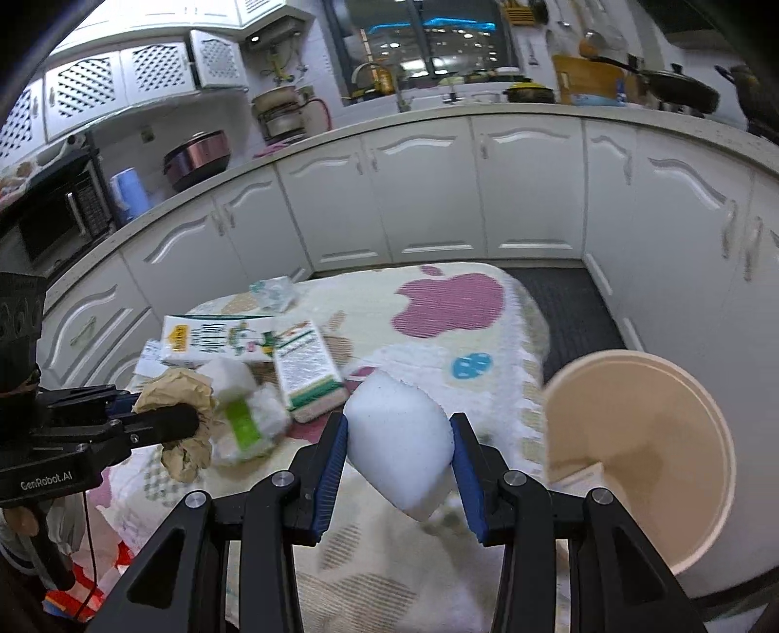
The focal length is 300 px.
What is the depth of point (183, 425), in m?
0.13
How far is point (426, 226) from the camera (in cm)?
128.1
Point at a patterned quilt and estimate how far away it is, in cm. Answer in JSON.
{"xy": [461, 332], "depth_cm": 28.0}
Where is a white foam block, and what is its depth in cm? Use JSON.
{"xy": [401, 442], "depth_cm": 11.0}
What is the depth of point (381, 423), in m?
0.12
